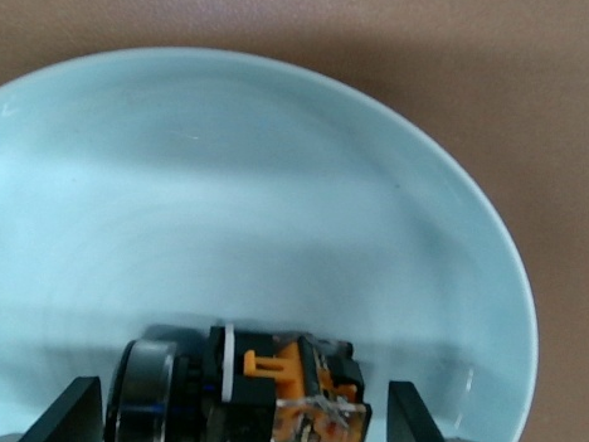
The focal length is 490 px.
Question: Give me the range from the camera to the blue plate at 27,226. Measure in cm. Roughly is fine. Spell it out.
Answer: Thirteen centimetres

